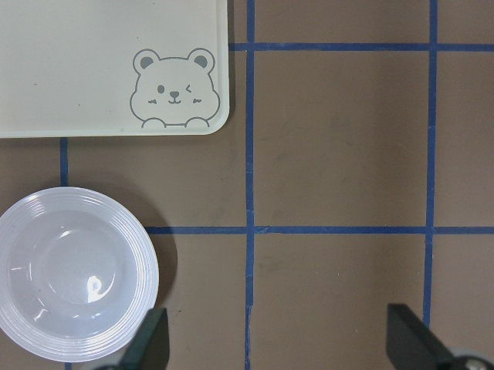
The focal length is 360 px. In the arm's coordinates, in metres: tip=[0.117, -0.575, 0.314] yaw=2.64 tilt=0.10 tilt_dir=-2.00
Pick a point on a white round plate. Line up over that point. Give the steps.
White round plate: pixel (79, 264)
Spot straight below the gripper: (260, 230)
Error right in the picture ≈ -0.240 m
Error up in the picture ≈ -0.040 m
Picture right, in the arm's axes = (cos(yaw), sin(yaw)) = (cos(2.64), sin(2.64)) = (-0.877, 0.481)
Picture up, in the arm's axes = (-sin(yaw), cos(yaw)) = (-0.481, -0.877)
Move = error right * picture right + error up * picture up = -0.240 * (-0.877, 0.481) + (-0.040) * (-0.481, -0.877) = (0.230, -0.080) m
New position = tip + move = (0.117, -0.575) + (0.230, -0.080) = (0.347, -0.655) m
Length of the move = sqrt(0.230^2 + (-0.080)^2) = 0.244 m
Lined up to begin with (within 0.02 m)? 0.244 >= 0.02, so no
